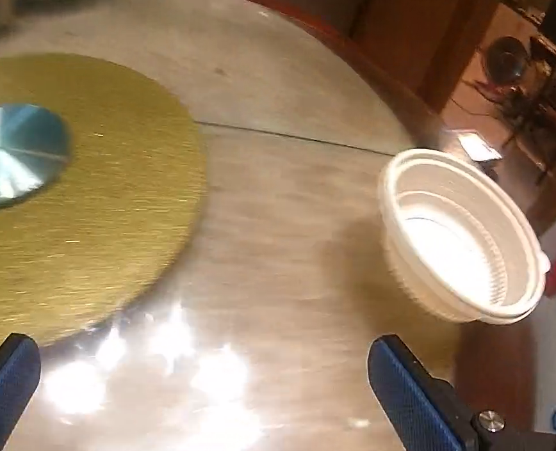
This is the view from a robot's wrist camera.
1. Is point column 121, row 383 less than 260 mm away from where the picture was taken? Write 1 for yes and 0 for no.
1
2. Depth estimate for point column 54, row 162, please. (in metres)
Roughly 0.245 m from the viewpoint.
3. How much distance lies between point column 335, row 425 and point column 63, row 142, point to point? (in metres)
It's about 0.273 m.
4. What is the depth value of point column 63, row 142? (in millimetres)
About 260 mm from the camera.
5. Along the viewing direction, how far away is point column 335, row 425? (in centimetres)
Roughly 21.9 cm from the viewpoint.
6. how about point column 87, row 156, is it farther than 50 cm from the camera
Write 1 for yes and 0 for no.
0
